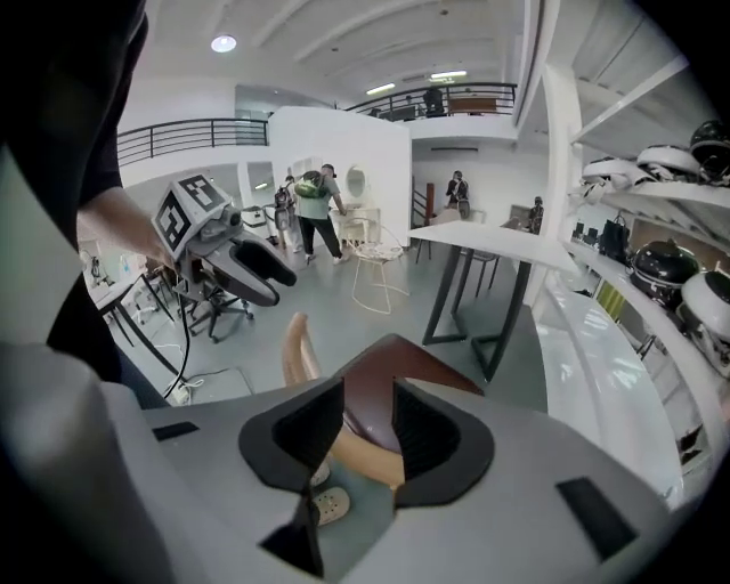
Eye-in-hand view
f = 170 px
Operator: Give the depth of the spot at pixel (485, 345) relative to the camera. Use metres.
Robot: about 1.015 m
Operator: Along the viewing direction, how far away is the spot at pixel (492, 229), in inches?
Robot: about 33.0 in
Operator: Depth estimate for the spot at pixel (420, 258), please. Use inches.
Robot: about 98.7 in
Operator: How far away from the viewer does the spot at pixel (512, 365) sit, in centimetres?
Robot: about 85.3 cm
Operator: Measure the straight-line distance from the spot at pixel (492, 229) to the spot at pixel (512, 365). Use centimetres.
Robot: about 85.9 cm
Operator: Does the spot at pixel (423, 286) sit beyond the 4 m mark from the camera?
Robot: no
